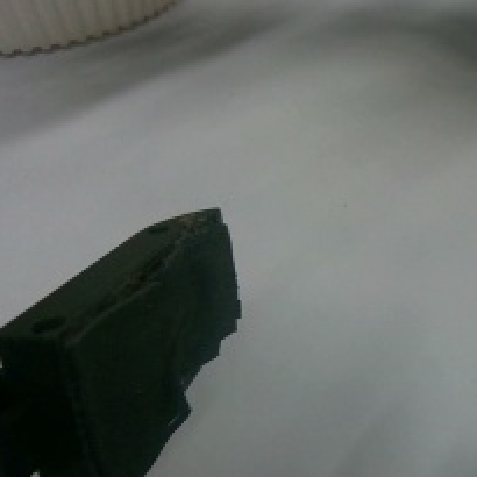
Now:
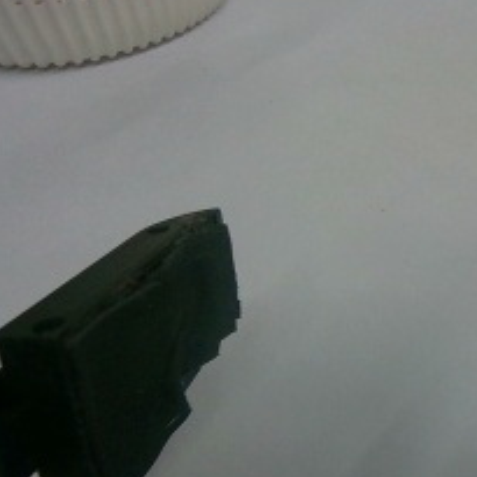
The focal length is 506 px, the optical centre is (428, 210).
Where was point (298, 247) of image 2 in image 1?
[256, 241]
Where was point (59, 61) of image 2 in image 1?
[5, 49]
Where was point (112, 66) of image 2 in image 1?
[64, 54]
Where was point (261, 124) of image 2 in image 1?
[220, 117]
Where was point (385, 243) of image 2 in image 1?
[343, 236]
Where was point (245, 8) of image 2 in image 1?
out of view
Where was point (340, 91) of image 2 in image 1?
[303, 85]
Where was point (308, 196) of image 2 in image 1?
[267, 190]
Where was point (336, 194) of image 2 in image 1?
[295, 187]
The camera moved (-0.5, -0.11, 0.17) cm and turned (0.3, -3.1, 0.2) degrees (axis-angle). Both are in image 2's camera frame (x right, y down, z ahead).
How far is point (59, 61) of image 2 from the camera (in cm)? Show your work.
In image 1: (5, 49)
Lens distortion: too large to triangulate
Estimated depth: about 22.6 cm
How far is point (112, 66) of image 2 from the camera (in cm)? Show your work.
In image 1: (64, 54)
Lens distortion: small
With the camera's turn undone = (64, 54) rotated by (-0.3, 3.1, -0.2) degrees = (104, 64)
Parallax in x = 104 - 112 = -8 px, too small to triangulate
Estimated depth: about 23.7 cm
